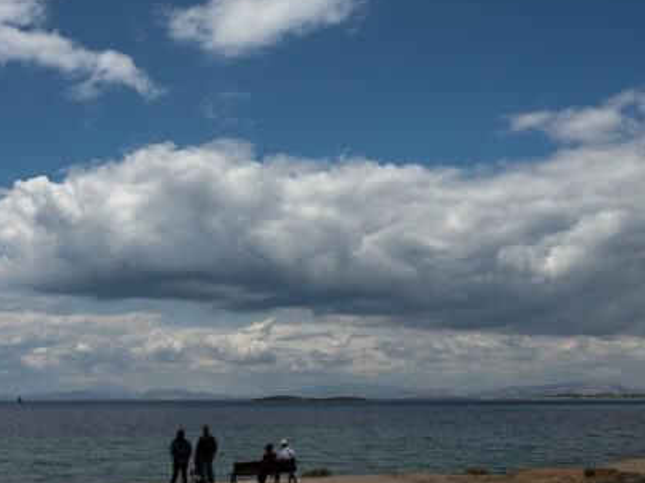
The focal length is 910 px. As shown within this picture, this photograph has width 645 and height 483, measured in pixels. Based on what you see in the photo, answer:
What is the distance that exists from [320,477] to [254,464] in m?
4.36

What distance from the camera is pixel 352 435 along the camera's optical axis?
7059 cm

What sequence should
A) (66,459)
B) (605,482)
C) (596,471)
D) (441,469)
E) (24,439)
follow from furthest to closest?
(24,439)
(66,459)
(441,469)
(596,471)
(605,482)

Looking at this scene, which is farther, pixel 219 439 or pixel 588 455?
pixel 219 439

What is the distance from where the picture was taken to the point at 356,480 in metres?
28.3

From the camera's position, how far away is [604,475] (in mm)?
24497

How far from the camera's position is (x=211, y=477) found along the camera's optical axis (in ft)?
83.6

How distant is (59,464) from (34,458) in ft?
17.8

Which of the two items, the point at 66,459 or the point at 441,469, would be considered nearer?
the point at 441,469

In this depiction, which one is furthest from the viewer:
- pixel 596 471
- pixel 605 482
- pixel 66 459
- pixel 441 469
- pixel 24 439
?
pixel 24 439

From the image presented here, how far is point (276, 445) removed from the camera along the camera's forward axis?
62.0 m

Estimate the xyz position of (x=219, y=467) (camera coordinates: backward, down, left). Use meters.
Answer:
(-42.42, 10.70, 4.86)

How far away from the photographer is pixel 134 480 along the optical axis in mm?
36586

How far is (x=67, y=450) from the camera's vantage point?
183 feet

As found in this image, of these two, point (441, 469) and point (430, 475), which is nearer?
point (430, 475)

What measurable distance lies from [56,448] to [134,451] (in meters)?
6.71

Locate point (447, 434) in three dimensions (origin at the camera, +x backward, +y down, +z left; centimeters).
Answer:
(-7479, 1577, -1017)

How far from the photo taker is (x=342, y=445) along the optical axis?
58225mm

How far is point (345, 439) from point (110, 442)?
17.1m

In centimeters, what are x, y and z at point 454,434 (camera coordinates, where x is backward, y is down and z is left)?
(-7445, 1569, -1063)

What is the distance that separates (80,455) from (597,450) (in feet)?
97.3

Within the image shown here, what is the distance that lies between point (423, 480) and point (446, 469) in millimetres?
12566

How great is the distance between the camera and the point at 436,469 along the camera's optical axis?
4007 centimetres
